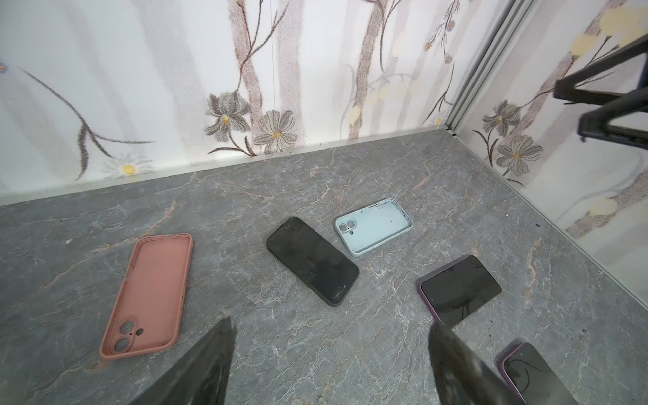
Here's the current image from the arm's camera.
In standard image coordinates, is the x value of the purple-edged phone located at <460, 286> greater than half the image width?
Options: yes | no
yes
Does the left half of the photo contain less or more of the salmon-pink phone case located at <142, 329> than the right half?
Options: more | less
more
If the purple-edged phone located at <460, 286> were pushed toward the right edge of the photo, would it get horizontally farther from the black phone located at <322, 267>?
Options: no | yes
yes
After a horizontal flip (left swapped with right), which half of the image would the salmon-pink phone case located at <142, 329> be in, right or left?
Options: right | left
right
